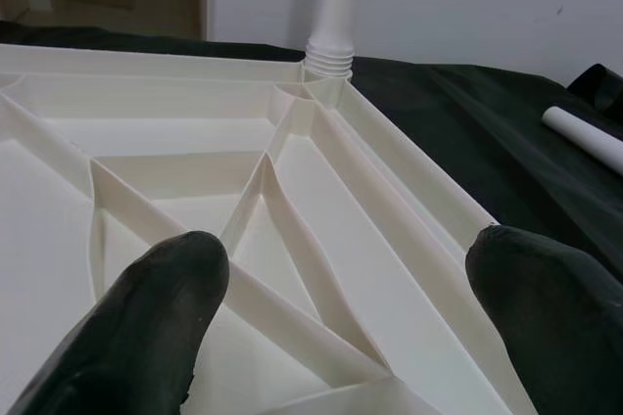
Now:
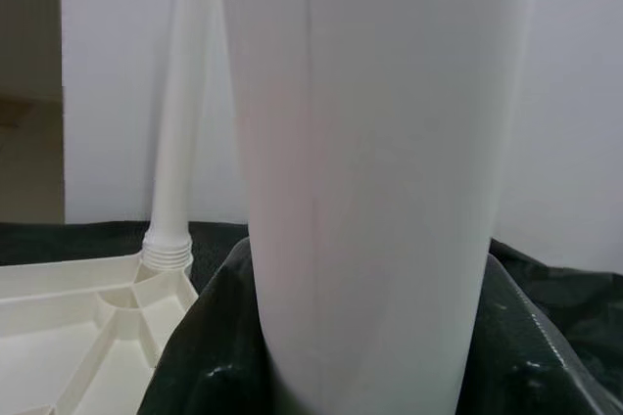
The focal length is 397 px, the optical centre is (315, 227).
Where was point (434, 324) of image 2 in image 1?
out of view
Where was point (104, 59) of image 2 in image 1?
out of view
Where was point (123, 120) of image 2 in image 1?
out of view
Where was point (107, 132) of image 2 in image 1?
out of view
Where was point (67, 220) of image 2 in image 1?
[222, 41]
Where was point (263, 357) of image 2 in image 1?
out of view
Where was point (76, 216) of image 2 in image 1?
[231, 37]
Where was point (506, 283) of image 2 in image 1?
on the gripper
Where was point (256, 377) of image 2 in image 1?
out of view
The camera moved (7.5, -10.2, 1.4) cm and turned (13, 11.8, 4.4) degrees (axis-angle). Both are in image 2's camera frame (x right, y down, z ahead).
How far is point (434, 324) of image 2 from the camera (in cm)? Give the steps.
In image 1: out of view, so can't triangulate
Depth by eye ≈ 5.4 cm
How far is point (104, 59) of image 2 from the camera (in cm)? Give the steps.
In image 1: out of view, so can't triangulate
Depth by eye ≈ 43.7 cm
